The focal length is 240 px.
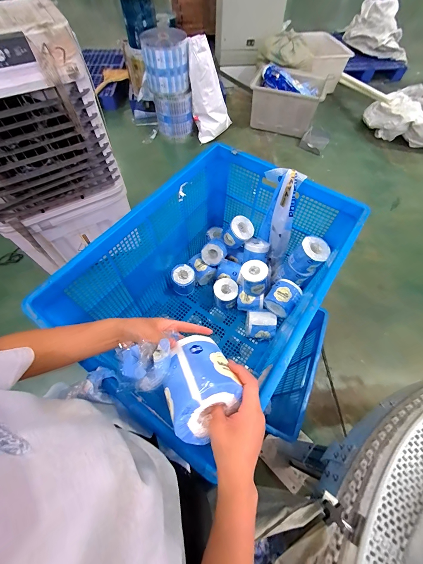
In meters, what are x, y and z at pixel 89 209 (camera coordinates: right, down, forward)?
(-0.693, -0.407, 1.372)

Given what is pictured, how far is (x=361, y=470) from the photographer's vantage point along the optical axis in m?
0.594

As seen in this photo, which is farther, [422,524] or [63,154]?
[63,154]

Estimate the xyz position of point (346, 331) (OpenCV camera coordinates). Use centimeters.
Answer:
(95.1, 35.3, 173.8)

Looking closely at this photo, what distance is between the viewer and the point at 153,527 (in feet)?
0.790

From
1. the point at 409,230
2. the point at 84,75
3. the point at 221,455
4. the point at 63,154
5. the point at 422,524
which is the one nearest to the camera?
the point at 221,455

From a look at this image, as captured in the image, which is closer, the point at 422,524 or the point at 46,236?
the point at 422,524

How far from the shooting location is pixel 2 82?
2.751ft

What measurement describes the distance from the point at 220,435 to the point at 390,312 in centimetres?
186.5

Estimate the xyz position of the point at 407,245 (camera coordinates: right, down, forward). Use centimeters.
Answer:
(154.8, -28.9, 195.3)

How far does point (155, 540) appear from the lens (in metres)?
0.235

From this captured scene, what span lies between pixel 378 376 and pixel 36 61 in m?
2.190

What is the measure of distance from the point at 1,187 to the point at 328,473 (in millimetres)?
1602

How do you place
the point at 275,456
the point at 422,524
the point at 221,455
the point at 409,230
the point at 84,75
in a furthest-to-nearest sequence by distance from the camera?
1. the point at 409,230
2. the point at 275,456
3. the point at 84,75
4. the point at 422,524
5. the point at 221,455

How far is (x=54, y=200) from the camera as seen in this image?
1.221 m

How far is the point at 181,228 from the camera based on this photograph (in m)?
0.951

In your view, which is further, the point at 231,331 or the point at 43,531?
the point at 231,331

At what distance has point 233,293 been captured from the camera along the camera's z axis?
101.8 cm

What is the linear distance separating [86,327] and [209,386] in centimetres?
25.5

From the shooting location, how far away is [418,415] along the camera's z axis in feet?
2.056

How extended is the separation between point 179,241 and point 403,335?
5.199ft

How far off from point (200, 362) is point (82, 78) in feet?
3.971

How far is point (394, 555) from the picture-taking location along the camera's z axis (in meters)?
0.529
